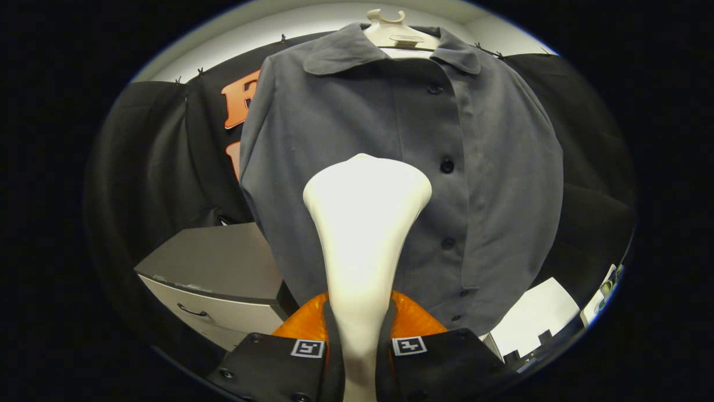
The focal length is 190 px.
Question: Pick the nearer of the grey shirt at 493,169 and the grey drawer cabinet at 226,268.
Answer: the grey shirt

Question: How far does the camera sit from the point at 283,230? Give it in inches.
Answer: about 7 inches

Question: please estimate depth for the white garment steamer at 365,228
Give it in inches.
Answer: about 5 inches

Question: In three-dimensional space, how far apart are the white garment steamer at 365,228 and the grey shirt at 493,169? Give it in inches.
Answer: about 8 inches

Question: In this image, is the point at 293,148 over 3 inches away from the camera?
Answer: yes

Question: From the camera's point of view, which is nearer: the point at 377,101 or the point at 407,313?
Answer: the point at 407,313

Question: What is the Euclidean distance between the grey drawer cabinet at 226,268 and the point at 309,122? Give it in inches.
Answer: about 13 inches

Question: 20 inches — is the point at 309,122 closer than that to the camera?
Answer: yes

